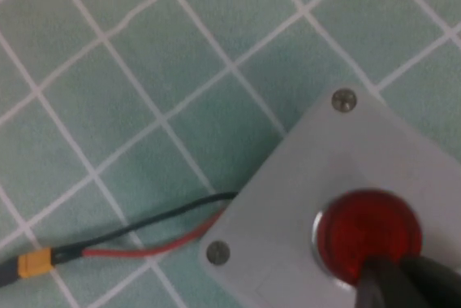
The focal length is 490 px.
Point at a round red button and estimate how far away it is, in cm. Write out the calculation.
Location: (362, 230)
Opposite edges: (319, 254), (410, 209)
Apparent span = √((410 - 319)² + (254 - 209)²) = 102 px
True span ≈ 2.6 cm
Depth = focal length × true span / apparent span = 490 × 2.6 / 102 = 12.5 cm
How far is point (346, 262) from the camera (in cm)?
13.1
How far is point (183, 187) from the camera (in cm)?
22.2
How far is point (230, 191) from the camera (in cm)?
21.9
